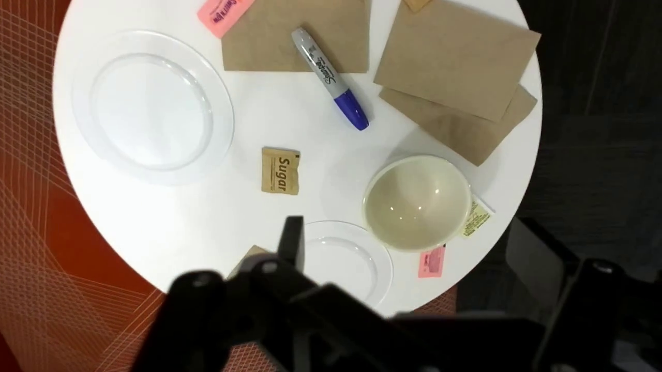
A string stretched from the sugar packet at (281, 171) to the bowl at (418, 204) would measure seven inches.
In this image, the depth of the purple-capped marker at (331, 78) is roughly seventeen inches.
As for point (478, 280) and the sugar packet at (281, 171), the farther away is point (478, 280).
